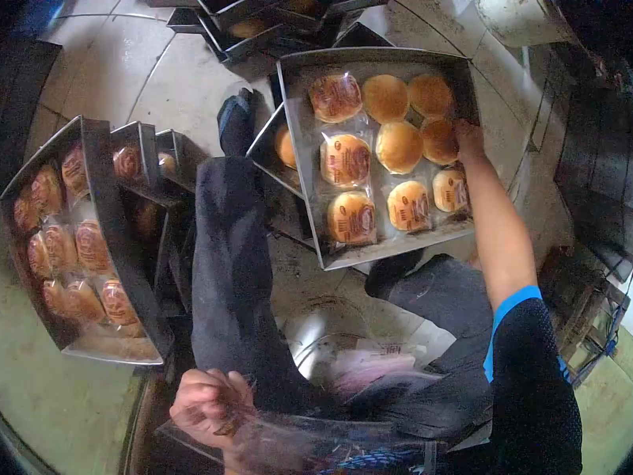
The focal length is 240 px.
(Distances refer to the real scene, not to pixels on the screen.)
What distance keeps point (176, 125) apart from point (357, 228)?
0.526m

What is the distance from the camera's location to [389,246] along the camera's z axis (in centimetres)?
51.6

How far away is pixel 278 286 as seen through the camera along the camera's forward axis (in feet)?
2.251

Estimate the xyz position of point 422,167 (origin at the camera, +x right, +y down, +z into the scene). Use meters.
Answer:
(0.237, -0.159, 0.493)

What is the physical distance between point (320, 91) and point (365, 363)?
0.471m

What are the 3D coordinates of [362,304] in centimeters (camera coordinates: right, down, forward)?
(14.9, 21.8, 76.4)

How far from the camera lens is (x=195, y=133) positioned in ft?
1.740

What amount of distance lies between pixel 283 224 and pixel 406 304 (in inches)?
14.82

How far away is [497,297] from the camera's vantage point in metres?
0.257

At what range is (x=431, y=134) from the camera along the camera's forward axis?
1.482ft

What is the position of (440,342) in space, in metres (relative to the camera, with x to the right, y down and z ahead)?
(0.540, 0.458, 0.891)

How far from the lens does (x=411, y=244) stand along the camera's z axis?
1.672 feet

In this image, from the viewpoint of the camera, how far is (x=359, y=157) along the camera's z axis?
0.434 m

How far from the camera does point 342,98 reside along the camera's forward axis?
39.0 cm

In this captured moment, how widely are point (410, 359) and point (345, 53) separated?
0.577 metres

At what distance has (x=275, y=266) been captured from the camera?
2.227 ft
